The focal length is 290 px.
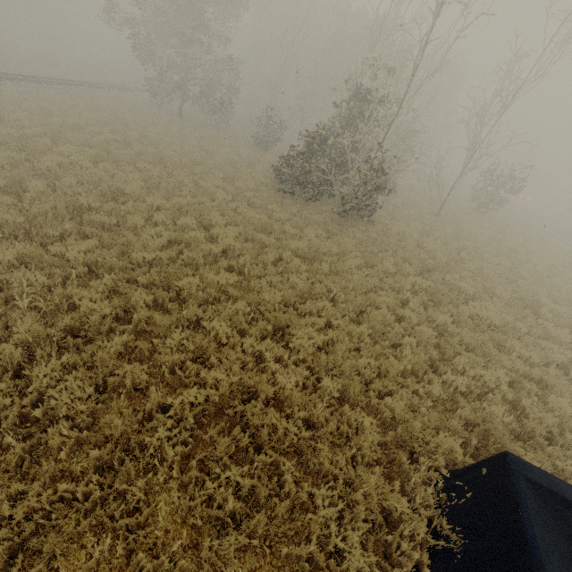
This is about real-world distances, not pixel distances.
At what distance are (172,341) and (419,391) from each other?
5.32m

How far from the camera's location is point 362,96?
45.9 feet

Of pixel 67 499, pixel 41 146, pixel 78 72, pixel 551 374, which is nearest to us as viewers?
pixel 67 499

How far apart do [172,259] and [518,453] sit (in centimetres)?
924

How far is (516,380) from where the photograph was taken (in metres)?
7.63

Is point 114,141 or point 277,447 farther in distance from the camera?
point 114,141

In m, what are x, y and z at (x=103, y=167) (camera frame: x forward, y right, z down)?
(12.12, -7.74, -5.02)

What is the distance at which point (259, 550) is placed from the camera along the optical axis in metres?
3.29

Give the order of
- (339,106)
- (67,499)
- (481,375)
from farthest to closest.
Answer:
(339,106) → (481,375) → (67,499)

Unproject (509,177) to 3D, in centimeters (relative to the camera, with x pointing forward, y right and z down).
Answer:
(2309, 1808, -877)

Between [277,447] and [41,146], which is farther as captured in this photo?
[41,146]

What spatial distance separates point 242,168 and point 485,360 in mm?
15929

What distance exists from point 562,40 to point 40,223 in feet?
83.8

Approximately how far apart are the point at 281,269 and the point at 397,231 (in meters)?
9.29

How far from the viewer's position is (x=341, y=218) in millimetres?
13750

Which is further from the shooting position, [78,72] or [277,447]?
[78,72]

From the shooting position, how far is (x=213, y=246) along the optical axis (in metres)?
8.42

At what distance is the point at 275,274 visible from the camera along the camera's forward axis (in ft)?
29.0

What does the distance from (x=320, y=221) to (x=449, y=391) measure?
30.4 ft

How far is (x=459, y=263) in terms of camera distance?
1402cm

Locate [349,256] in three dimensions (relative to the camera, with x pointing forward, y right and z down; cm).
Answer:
(1106, 247, -112)

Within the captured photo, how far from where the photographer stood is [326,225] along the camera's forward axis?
1391 centimetres
